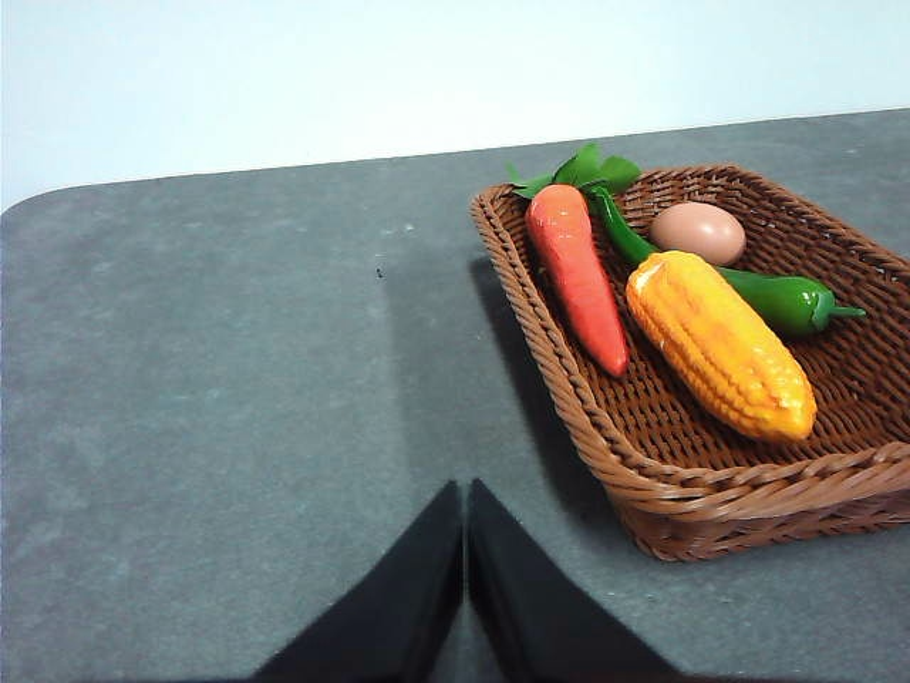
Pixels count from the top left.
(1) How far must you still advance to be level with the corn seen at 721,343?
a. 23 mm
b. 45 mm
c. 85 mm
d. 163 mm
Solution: d
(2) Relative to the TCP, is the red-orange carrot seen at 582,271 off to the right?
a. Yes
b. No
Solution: a
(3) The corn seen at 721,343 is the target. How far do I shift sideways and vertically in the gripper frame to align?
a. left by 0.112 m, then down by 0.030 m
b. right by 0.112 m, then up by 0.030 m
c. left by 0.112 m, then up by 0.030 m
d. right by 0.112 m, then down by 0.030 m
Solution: d
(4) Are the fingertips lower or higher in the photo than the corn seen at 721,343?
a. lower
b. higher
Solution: a
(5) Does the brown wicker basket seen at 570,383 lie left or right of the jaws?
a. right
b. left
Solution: a
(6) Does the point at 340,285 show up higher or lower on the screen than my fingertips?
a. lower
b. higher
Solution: b
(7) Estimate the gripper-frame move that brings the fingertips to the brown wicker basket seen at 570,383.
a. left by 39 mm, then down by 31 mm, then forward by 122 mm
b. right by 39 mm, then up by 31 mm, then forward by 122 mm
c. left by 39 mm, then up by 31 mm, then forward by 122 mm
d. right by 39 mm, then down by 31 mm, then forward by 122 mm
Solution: d
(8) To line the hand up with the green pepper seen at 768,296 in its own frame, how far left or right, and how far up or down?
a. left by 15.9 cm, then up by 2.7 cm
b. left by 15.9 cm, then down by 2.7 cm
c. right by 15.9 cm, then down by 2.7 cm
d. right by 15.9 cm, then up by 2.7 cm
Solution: c
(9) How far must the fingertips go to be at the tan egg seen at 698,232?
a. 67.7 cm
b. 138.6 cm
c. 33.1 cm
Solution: c
